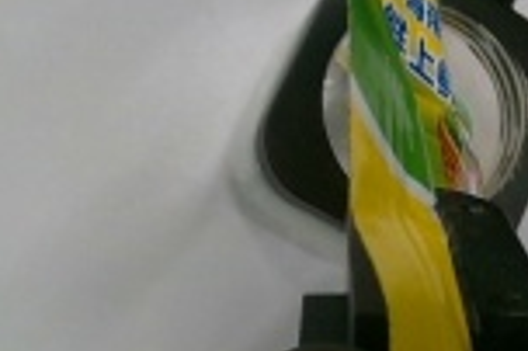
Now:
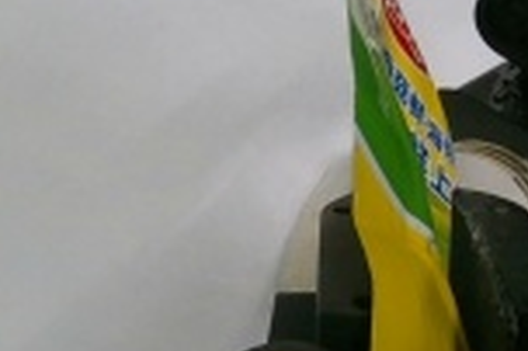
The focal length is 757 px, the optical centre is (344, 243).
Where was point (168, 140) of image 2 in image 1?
[112, 11]
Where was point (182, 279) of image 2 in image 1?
[127, 160]
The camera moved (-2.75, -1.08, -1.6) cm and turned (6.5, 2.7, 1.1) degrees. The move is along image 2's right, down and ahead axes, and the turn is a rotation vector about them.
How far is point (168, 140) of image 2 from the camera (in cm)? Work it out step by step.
Match in image 1: (112, 11)
Lens distortion: small
Without the rotation = (112, 11) rotated by (-6.5, -2.7, -1.1) degrees = (76, 104)
Shift in x = 76 − 168 = -92 px
Pixels from centre = 76 − 344 = -268 px
Depth = (focal length × move right − pixels from centre × move ahead) ÷ shift = (757 × (-2.75) − (-268) × (-1.6)) ÷ (-92) = (-2081.75 − 428.8) ÷ (-92) = -2510.55 ÷ (-92) = 27.3 cm
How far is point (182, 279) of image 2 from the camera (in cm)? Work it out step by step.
Match in image 1: (127, 160)
Lens distortion: small
Without the rotation = (127, 160) rotated by (-6.5, -2.7, -1.1) degrees = (88, 250)
Shift in x = 88 − 182 = -94 px
Pixels from centre = 88 − 344 = -256 px
Depth = (focal length × move right − pixels from centre × move ahead) ÷ shift = (757 × (-2.75) − (-256) × (-1.6)) ÷ (-94) = (-2081.75 − 409.6) ÷ (-94) = -2491.35 ÷ (-94) = 26.5 cm
